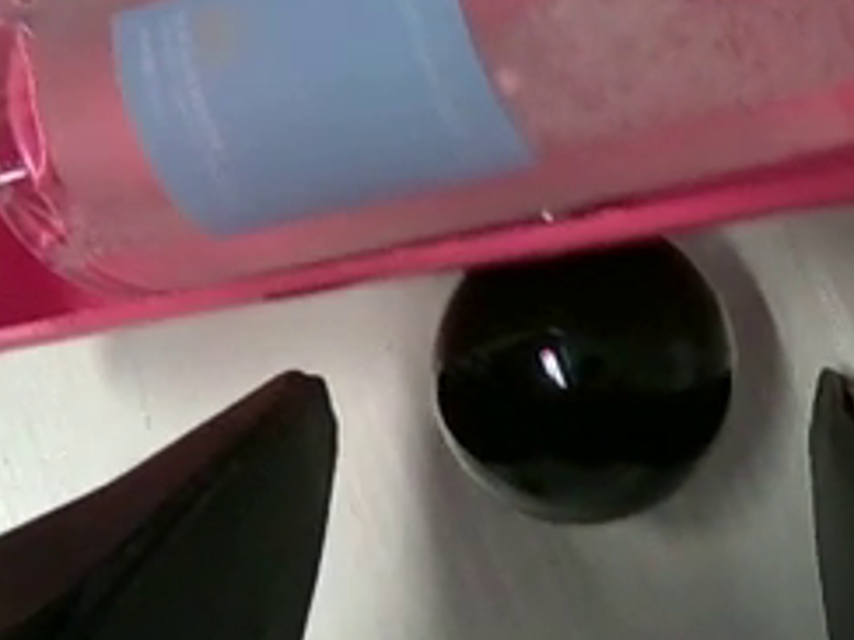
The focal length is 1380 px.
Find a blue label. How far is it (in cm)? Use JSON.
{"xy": [302, 85], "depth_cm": 11.9}
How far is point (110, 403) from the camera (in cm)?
19.9
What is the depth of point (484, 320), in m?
0.13
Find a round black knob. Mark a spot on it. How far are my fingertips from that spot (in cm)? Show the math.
Where the fingertips would meet: at (569, 408), depth ≈ 14.9 cm
Round black knob: at (582, 372), depth ≈ 12.5 cm
Ahead = object depth - fingertip depth = 12.5 - 14.9 = -2.4 cm
Right of the fingertips ≈ 0.2 cm
Down from the fingertips ≈ -0.6 cm
Total distance = √(ahead² + right² + down²) = √((-2.4)² + 0.2² + (-0.6)²) = 2.5 cm
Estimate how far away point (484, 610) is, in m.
0.17
